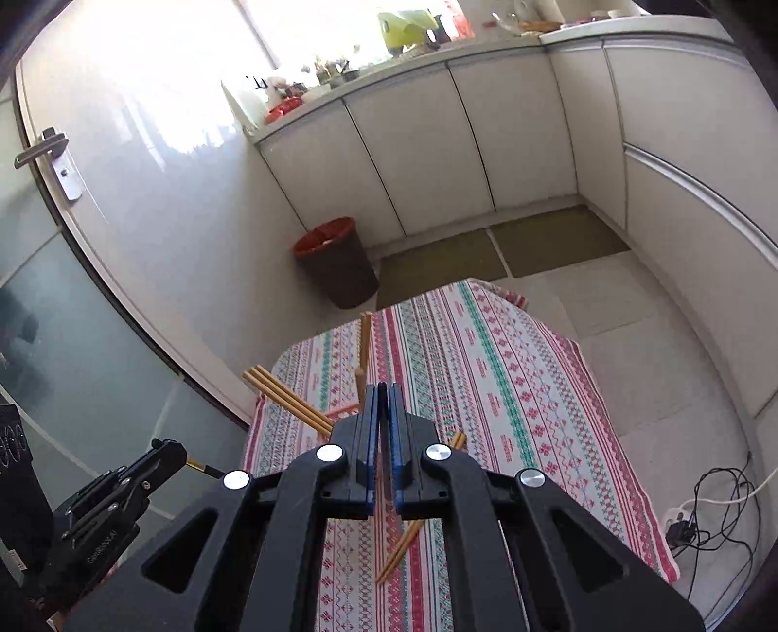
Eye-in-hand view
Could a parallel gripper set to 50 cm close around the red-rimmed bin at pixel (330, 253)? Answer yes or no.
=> yes
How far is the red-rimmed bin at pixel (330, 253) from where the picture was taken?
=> 103.5 cm
